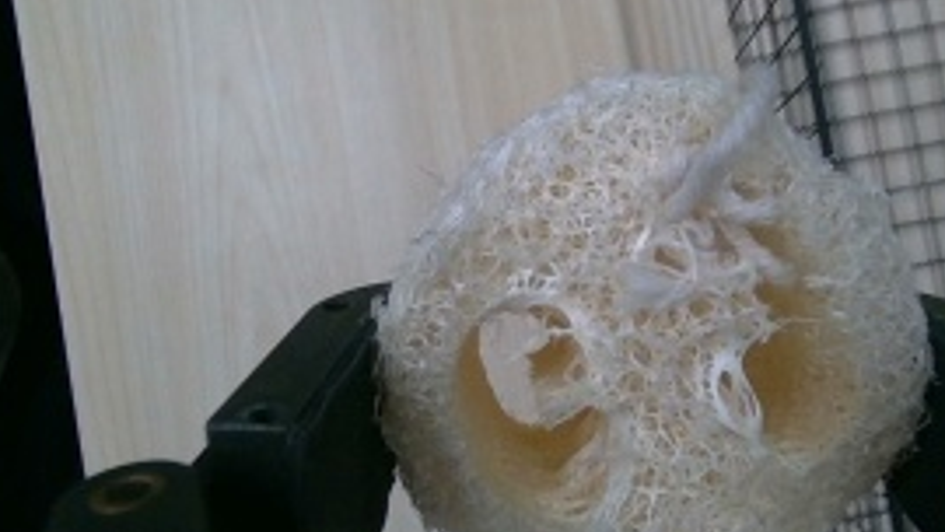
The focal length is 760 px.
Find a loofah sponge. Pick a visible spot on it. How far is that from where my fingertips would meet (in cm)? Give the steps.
Where the fingertips would meet: at (622, 320), depth ≈ 11.2 cm
Loofah sponge: at (652, 344), depth ≈ 6.9 cm
Forward = object depth − fingertip depth = 6.9 − 11.2 = -4.3 cm
Right of the fingertips ≈ -0.1 cm
Down from the fingertips ≈ 0.0 cm
Distance = √(forward² + right² + down²) = √((-4.3)² + (-0.1)² + 0.0²) = 4.3 cm
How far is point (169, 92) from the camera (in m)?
0.265
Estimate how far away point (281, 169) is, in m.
0.263
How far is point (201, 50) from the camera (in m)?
0.265
